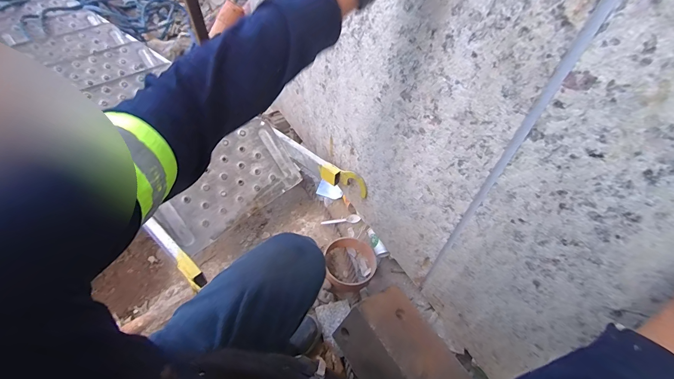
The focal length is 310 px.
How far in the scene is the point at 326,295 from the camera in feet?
3.009

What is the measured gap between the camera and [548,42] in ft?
1.073

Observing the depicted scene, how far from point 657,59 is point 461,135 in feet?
0.777

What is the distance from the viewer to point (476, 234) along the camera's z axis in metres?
0.552

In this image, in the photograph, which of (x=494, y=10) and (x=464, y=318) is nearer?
(x=494, y=10)

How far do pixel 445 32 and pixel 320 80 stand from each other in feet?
1.491

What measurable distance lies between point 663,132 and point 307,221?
907 mm

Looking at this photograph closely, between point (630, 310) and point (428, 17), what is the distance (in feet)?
1.497

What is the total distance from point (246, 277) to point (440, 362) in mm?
491

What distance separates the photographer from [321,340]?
82.3 centimetres

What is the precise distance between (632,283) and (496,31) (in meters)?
0.332

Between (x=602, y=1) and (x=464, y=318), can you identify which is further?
(x=464, y=318)

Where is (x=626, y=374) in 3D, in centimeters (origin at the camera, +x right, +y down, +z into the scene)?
(26.2, 16.8, 28.1)

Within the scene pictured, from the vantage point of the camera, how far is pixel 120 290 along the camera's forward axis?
0.913 m

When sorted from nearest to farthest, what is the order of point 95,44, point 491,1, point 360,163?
1. point 491,1
2. point 360,163
3. point 95,44

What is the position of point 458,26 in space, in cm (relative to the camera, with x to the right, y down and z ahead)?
(16.2, -21.6, 41.1)

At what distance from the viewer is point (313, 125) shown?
40.57 inches

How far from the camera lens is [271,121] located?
1.330m

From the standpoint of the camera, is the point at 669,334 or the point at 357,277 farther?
the point at 357,277

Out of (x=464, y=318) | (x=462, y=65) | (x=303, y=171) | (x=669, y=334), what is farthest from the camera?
(x=303, y=171)

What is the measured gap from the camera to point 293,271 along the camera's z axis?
0.486 m

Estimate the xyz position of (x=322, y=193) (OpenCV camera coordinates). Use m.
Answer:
(-0.055, 0.016, 1.182)

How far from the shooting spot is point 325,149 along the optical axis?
40.61 inches
